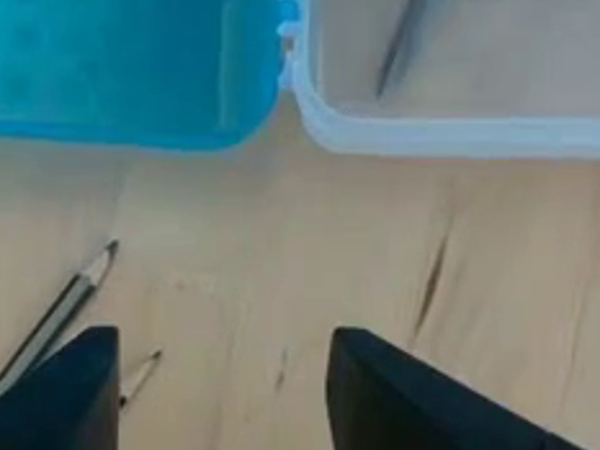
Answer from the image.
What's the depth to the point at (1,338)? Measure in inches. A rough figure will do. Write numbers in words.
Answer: Nine inches
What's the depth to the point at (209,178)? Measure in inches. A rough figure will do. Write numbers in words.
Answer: Ten inches
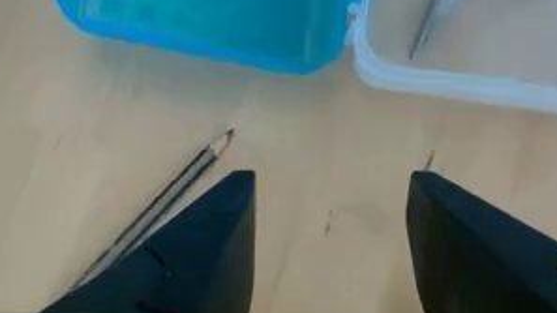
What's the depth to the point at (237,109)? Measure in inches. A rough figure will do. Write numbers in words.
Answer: Twelve inches
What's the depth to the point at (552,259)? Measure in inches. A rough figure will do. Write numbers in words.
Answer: Three inches
